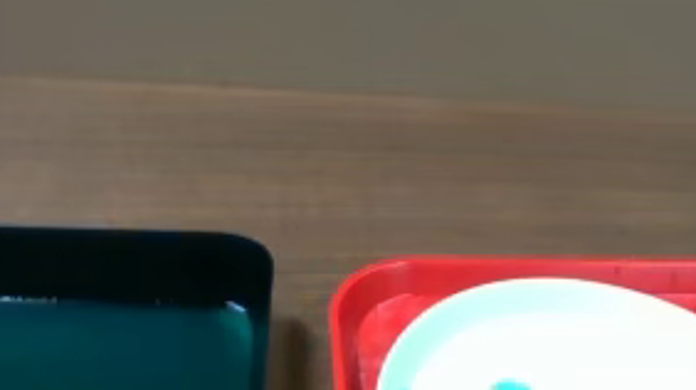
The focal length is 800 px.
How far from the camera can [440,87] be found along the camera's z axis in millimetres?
617

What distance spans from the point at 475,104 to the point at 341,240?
21.7 cm

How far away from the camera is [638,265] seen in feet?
1.352

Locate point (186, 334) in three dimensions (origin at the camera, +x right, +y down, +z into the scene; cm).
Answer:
(-7.0, 6.2, 36.3)

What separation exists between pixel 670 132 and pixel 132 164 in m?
0.392

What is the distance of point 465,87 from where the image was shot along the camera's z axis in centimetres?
61.8

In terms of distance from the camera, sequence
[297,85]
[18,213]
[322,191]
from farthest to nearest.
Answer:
[297,85], [322,191], [18,213]

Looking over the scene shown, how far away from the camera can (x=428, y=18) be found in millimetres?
588

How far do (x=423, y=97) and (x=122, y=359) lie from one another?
341 millimetres

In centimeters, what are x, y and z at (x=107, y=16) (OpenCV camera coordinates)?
(-16.7, -12.6, 57.7)

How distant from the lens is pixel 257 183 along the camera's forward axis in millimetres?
489

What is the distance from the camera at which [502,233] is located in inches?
18.12

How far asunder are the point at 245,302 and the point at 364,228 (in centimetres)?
10.2

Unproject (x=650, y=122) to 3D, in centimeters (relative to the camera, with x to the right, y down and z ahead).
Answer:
(23.9, -5.7, 61.3)

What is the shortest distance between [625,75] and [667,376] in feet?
1.089

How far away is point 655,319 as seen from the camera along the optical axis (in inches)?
14.37

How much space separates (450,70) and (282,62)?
12.7cm

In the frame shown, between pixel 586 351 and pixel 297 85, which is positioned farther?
pixel 297 85

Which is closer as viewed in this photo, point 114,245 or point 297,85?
point 114,245

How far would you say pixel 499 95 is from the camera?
623 mm

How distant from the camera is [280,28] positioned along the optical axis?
1.929 feet

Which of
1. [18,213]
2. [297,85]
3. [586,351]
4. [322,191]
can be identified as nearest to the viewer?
[586,351]
